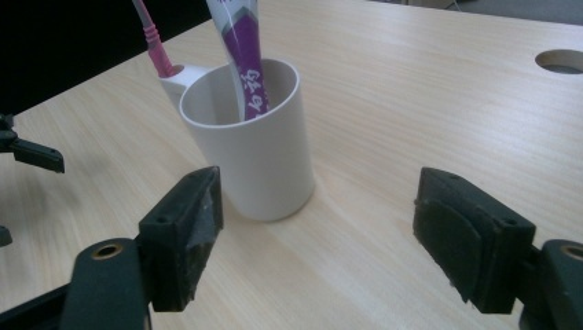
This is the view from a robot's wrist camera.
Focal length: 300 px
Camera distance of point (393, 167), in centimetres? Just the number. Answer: 24.0
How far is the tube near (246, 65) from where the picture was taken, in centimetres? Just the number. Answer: 17.5
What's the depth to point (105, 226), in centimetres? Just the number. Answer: 25.5
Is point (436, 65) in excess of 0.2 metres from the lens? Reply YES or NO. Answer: YES.
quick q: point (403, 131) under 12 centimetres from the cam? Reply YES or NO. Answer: NO.
